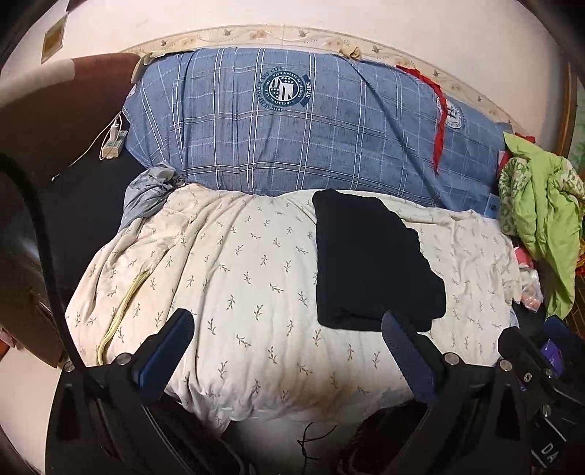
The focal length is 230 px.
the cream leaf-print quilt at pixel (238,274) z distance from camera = 15.6 inches
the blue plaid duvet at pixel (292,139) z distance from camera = 23.5 inches
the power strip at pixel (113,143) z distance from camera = 20.3 inches
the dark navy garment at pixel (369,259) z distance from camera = 14.7 inches
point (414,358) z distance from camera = 2.9 inches
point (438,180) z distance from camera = 24.6 inches
